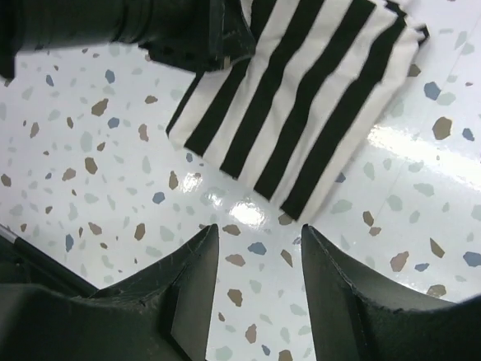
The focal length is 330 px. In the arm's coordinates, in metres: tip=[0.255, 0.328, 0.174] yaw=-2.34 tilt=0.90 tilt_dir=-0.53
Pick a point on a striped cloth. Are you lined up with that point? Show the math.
Striped cloth: at (280, 119)
Spot straight below the gripper: (309, 212)
Offset right in the image ≈ -0.027 m
Offset up in the image ≈ 0.087 m
Image right, in the arm's axes = (cos(yaw), sin(yaw)) = (cos(-2.34), sin(-2.34)) = (-0.696, -0.718)
Image up, in the arm's axes = (-sin(yaw), cos(yaw)) = (0.718, -0.696)
Move = offset right · image right + offset up · image up = -0.027 · (-0.696, -0.718) + 0.087 · (0.718, -0.696) = (0.081, -0.041) m
Target = tip + move = (0.255, 0.328) + (0.081, -0.041) = (0.336, 0.287) m
Distance to move = √(0.081² + (-0.041)²) = 0.091 m
Lined up (within 0.02 m)? 0.091 ≥ 0.02, so no
